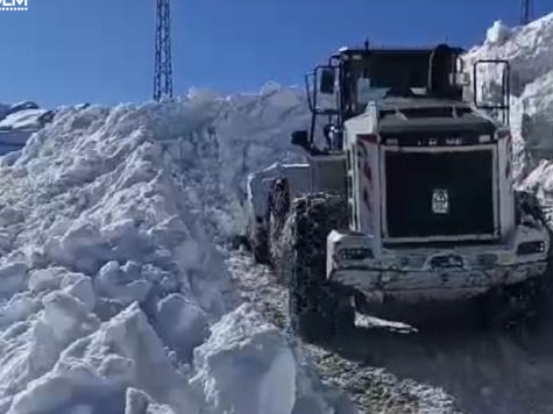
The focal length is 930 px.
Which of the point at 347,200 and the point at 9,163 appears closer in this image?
the point at 347,200

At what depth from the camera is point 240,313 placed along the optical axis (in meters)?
4.82

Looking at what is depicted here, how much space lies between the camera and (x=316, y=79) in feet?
32.3

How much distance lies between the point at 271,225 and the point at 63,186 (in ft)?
11.4

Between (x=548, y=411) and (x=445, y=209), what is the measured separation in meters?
2.22

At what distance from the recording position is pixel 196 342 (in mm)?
4881

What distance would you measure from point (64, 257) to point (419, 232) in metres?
3.33

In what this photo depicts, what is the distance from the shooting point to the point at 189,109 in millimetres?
19115

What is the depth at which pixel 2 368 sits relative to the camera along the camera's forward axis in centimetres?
464

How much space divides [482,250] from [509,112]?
107 inches

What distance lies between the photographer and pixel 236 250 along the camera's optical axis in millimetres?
14034

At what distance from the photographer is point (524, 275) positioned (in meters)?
8.00

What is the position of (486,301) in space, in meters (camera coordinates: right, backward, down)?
(1.95, -8.59, 0.88)

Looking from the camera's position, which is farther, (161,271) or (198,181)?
(198,181)

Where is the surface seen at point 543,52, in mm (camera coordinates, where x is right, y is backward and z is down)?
(3107, -10762, -1798)

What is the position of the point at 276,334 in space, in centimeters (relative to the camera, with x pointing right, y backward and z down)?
(0, -445, 61)

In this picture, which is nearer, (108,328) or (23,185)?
(108,328)

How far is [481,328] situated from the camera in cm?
870

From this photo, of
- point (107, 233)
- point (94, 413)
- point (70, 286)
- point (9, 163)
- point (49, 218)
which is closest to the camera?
point (94, 413)

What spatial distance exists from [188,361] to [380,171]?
3.75m

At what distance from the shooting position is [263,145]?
59.7 ft

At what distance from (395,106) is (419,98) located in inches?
35.5

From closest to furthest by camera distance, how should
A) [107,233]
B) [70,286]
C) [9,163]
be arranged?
[70,286], [107,233], [9,163]
